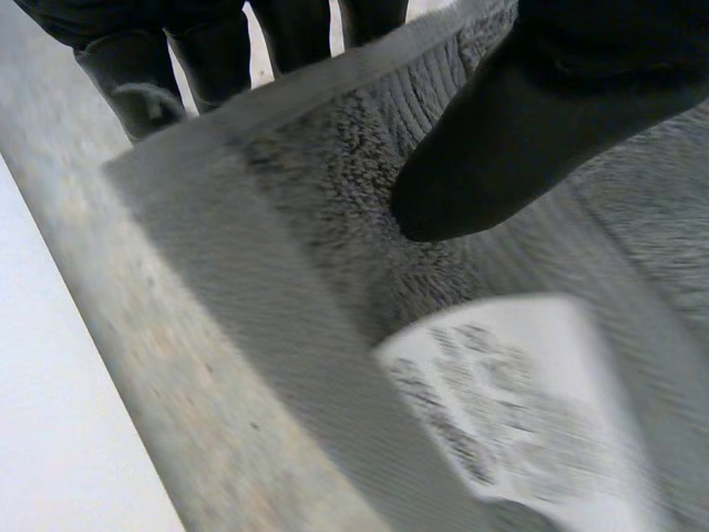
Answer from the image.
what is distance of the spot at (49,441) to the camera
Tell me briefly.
Close to 49.6 cm.
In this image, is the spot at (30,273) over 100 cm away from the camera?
No.
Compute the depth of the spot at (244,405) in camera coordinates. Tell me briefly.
About 52.3 cm.
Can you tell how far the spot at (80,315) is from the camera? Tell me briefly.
Roughly 55.9 cm from the viewpoint.
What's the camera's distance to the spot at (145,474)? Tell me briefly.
Its depth is about 51.5 cm.
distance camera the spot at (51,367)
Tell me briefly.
Roughly 52.3 cm from the viewpoint.
